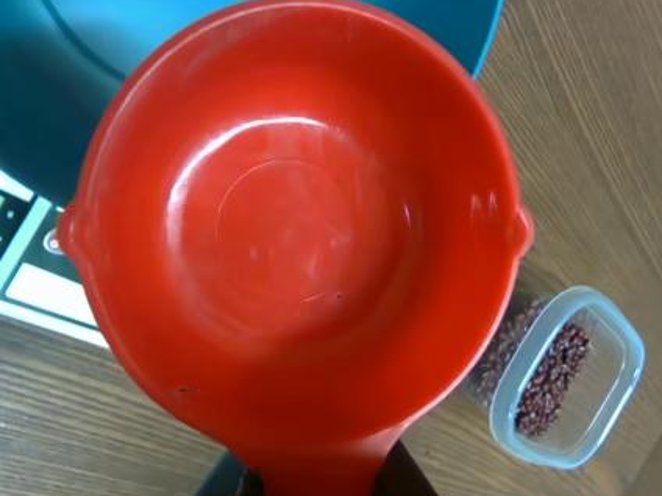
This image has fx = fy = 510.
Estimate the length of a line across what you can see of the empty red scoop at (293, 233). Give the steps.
Actual size ≈ 7.0 cm
Edges: (187, 423), (409, 27)
Size in pixels = √((409 − 187)² + (423 − 27)²) = 454 px
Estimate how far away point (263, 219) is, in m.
0.099
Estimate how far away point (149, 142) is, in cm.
8.5
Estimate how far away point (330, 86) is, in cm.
9.1
